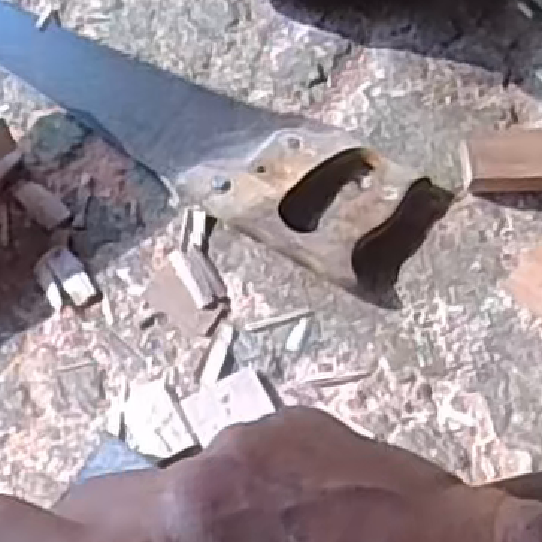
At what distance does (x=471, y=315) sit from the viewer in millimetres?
766

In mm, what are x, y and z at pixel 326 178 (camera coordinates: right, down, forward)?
(45, -75, 804)

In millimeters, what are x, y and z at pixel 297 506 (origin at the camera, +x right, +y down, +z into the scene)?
(6, 55, 238)

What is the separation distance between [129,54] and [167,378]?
29.6 centimetres

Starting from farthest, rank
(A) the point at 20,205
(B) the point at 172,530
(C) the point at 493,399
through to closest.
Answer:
(A) the point at 20,205 > (C) the point at 493,399 > (B) the point at 172,530

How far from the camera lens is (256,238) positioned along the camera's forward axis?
79.1 centimetres

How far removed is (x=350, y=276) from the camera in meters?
0.75

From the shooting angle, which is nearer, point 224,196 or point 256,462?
point 256,462

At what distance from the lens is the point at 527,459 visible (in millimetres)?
726

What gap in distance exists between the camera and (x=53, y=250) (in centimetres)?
80.0

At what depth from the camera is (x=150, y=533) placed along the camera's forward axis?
0.23 meters

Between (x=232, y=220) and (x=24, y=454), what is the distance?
9.05 inches

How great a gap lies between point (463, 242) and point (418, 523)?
1.854ft

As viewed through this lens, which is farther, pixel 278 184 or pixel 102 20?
pixel 102 20

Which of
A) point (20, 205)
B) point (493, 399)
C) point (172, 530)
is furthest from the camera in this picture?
point (20, 205)

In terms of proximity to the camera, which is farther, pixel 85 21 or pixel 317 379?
pixel 85 21

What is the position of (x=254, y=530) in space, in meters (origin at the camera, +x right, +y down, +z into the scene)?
(-0.004, 0.059, 0.233)

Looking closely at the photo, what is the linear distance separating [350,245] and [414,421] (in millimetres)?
140

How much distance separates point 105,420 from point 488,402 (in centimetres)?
28.5

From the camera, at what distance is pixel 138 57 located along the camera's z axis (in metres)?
0.87

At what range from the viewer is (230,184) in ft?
2.58

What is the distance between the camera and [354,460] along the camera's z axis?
10.10 inches

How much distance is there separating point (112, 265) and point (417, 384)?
0.26 m
